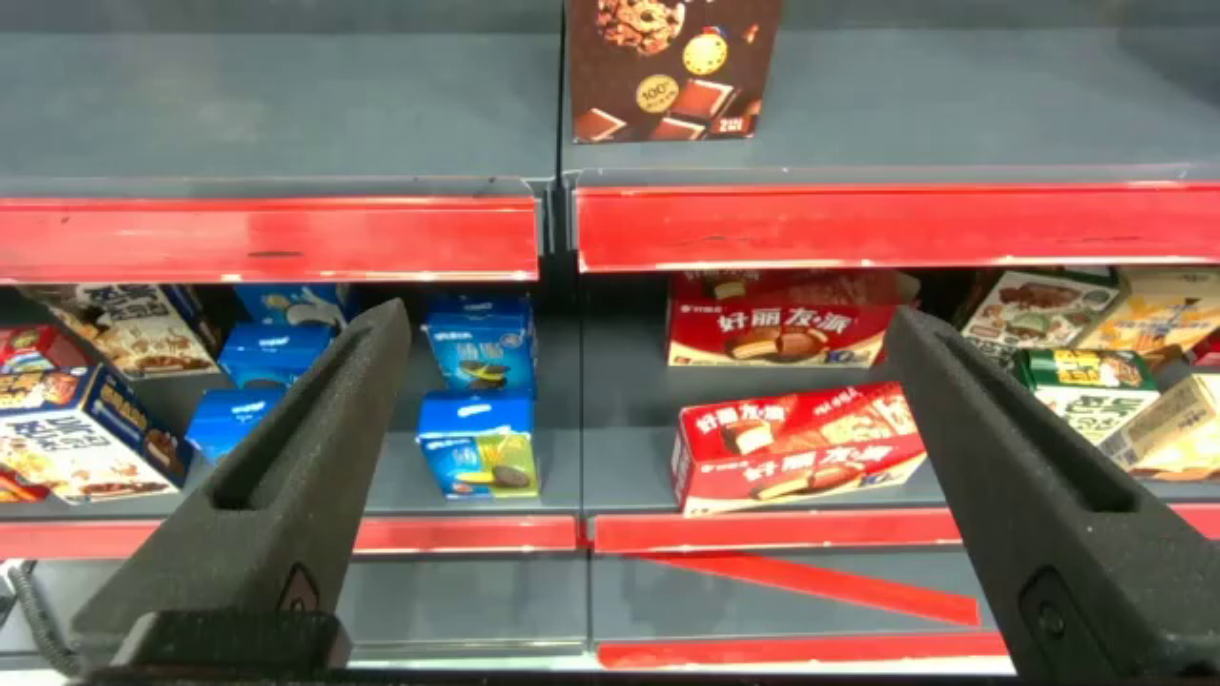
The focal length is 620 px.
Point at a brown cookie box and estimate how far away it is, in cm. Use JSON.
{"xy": [671, 69], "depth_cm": 29.6}
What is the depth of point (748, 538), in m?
0.639
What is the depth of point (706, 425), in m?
0.570
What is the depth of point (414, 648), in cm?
87.2
